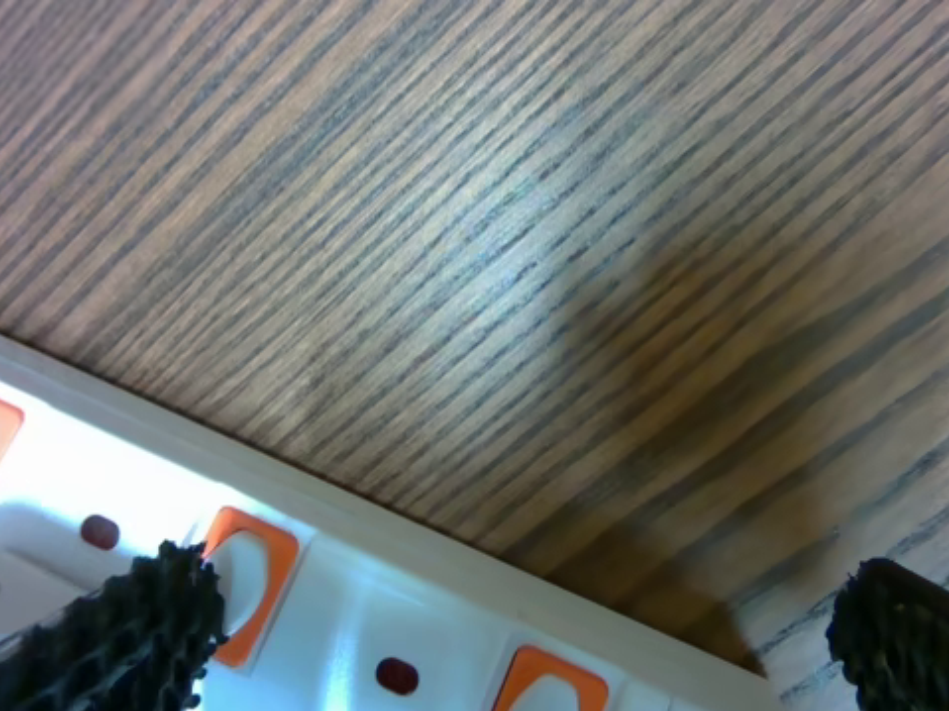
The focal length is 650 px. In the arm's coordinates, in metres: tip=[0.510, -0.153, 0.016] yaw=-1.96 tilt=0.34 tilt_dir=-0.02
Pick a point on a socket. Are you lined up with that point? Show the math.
Socket: pixel (411, 607)
Going straight down, the gripper lands at: (558, 529)
Error right in the picture ≈ -0.021 m
Error up in the picture ≈ -0.005 m
Picture right, in the arm's axes = (cos(yaw), sin(yaw)) = (cos(-1.96), sin(-1.96)) = (-0.379, -0.925)
Picture up, in the arm's axes = (-sin(yaw), cos(yaw)) = (0.925, -0.379)
Move = error right * picture right + error up * picture up = -0.021 * (-0.379, -0.925) + (-0.005) * (0.925, -0.379) = (0.003, 0.021) m
Target = tip + move = (0.510, -0.153) + (0.003, 0.021) = (0.513, -0.132) m
Length of the move = sqrt(0.003^2 + 0.021^2) = 0.021 m
Lined up (within 0.02 m)? 0.021 >= 0.02, so no
